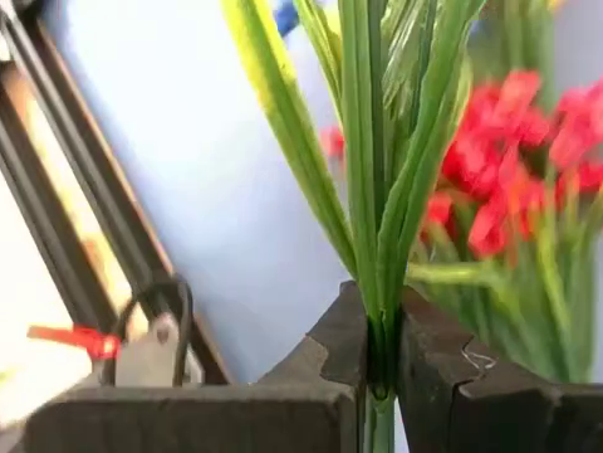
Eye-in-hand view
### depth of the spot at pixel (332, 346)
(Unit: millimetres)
About 69 millimetres.

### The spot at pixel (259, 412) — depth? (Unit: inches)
1.4 inches, roughly.

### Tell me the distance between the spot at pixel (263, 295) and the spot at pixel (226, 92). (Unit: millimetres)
Approximately 148 millimetres.

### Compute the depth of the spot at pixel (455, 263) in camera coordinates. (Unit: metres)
0.210 metres from the camera.

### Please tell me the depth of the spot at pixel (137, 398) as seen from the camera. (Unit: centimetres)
I'd say 3.6 centimetres.

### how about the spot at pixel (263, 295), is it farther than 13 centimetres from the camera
yes

